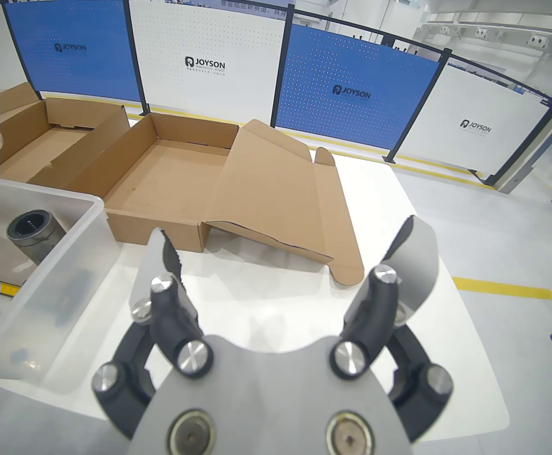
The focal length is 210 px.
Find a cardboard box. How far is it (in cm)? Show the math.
Location: (171, 174)
Edges: (92, 162), (347, 211)
Apparent size = √((347 − 92)² + (211 − 162)²) = 260 px
Actual size ≈ 47.7 cm
Distance = focal length × actual size / apparent size = 210 × 47.7 / 260 = 38.5 cm
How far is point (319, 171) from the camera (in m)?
0.512
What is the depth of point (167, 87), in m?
2.155
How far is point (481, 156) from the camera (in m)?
2.276
